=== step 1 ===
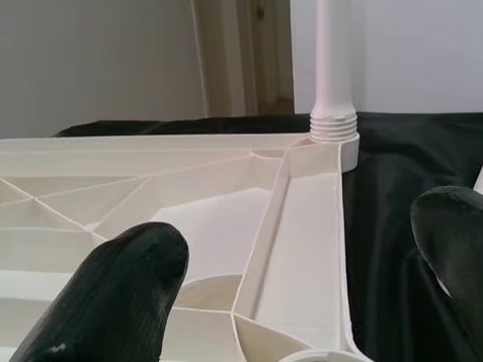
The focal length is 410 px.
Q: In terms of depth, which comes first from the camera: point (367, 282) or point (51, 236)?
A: Point (367, 282) is closer.
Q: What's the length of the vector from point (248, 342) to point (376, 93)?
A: approx 53 cm
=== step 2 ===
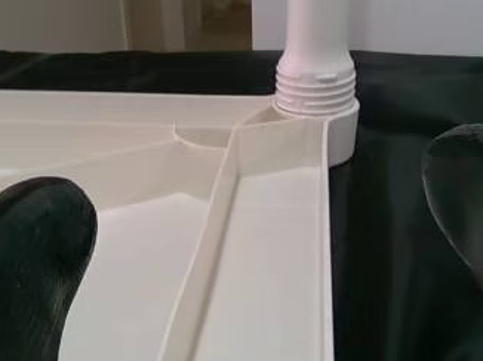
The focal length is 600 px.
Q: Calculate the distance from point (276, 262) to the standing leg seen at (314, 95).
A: 13 cm
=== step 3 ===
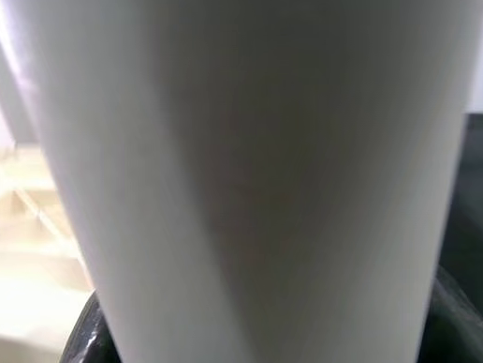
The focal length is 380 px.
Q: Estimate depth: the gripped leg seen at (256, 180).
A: Its depth is about 4 cm.
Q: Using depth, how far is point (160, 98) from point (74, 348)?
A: 4 cm
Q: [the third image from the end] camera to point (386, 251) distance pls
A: Around 27 cm.
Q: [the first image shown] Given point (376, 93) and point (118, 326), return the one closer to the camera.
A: Point (118, 326) is closest.
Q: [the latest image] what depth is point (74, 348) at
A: Somewhere near 6 cm.
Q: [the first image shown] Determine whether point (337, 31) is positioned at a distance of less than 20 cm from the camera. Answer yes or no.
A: no
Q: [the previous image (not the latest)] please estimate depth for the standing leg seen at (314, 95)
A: 35 cm or so.
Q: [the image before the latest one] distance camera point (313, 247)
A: About 27 cm.
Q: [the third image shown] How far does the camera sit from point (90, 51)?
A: 4 cm from the camera.
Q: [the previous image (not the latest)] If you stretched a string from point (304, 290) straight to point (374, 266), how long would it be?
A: Roughly 5 cm in a straight line.
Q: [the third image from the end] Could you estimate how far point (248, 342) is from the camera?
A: I'd say 16 cm.
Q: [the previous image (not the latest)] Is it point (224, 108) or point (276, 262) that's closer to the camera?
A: Pretty sure it's point (276, 262).
